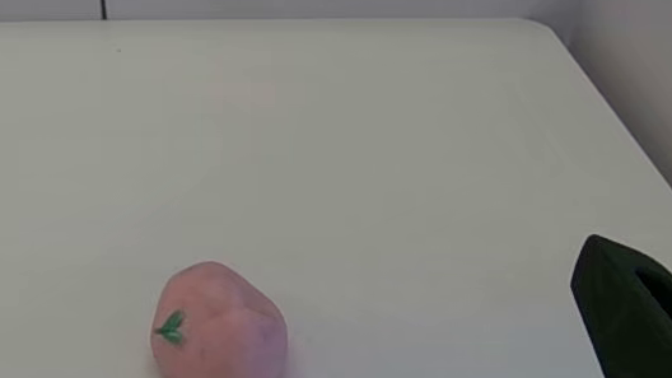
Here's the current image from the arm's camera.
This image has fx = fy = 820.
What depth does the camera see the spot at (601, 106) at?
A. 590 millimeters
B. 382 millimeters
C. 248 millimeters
A
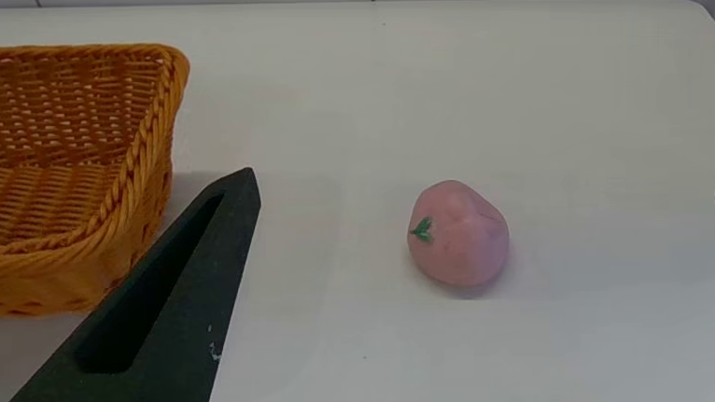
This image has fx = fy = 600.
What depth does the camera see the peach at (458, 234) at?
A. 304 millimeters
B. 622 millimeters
A
